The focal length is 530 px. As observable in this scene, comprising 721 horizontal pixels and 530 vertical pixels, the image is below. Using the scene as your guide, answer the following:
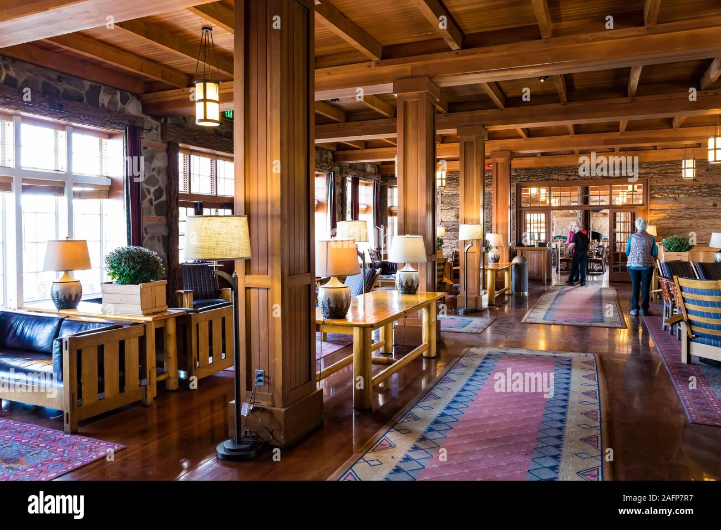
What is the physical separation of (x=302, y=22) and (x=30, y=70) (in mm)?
4317

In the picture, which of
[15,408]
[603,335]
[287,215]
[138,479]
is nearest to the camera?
[138,479]

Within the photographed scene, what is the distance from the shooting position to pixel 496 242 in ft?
36.7

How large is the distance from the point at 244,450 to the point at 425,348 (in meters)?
2.90

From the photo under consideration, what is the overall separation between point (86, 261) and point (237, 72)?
273 centimetres

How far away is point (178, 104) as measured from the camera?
301 inches

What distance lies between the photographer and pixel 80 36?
19.6 feet

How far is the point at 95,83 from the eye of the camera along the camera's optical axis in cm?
714

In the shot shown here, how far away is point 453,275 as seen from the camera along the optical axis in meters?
13.5

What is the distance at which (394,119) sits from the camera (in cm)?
1026

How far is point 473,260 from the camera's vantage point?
380 inches

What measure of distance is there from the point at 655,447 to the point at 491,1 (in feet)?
14.0

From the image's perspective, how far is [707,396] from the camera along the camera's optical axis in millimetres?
4469

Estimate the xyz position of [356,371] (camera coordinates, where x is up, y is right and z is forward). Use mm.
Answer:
(-859, -29, 4289)

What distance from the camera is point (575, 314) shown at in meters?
8.91

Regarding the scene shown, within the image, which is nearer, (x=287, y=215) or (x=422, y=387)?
(x=287, y=215)

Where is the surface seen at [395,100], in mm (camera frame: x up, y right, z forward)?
(3092, 662, 9969)

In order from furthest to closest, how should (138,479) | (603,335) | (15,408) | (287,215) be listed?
(603,335), (15,408), (287,215), (138,479)

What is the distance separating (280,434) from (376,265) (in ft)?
25.6

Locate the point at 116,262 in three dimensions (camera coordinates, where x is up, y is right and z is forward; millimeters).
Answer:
(22, -2149, 4664)

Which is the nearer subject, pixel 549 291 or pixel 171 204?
pixel 171 204
